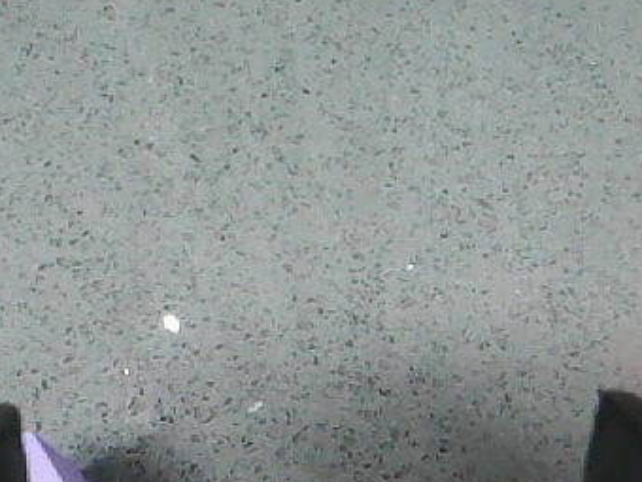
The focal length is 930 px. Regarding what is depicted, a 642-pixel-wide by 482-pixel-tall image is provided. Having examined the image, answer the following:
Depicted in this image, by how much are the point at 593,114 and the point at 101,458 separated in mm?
214

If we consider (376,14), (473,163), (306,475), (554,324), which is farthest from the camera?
(376,14)

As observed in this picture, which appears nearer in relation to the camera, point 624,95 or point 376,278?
point 376,278

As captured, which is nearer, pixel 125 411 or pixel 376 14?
pixel 125 411

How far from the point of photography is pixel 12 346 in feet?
1.006

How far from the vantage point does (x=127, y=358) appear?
0.307 meters

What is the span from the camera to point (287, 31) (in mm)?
359

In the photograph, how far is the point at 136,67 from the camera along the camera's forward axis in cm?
35.1

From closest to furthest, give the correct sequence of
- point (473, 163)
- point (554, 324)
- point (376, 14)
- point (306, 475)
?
point (306, 475)
point (554, 324)
point (473, 163)
point (376, 14)

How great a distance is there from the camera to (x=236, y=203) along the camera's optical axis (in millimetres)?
330

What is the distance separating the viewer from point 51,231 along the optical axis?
0.323 meters

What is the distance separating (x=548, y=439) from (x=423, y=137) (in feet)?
0.378

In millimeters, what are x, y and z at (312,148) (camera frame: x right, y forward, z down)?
(-3, 339, -34)

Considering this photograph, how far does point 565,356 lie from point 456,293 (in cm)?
4.1

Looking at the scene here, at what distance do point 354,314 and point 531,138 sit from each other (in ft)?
0.315

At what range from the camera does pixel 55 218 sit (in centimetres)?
32.5

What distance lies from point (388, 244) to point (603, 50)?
0.119 metres

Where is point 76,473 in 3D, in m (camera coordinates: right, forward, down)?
(-0.071, 0.273, 0.067)

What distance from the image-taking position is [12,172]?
332 millimetres

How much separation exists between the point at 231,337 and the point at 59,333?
0.057 meters

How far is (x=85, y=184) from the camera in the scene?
33.0cm

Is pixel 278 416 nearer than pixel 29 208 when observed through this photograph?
Yes

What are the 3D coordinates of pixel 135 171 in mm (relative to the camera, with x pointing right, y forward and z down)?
(-67, 334, -25)
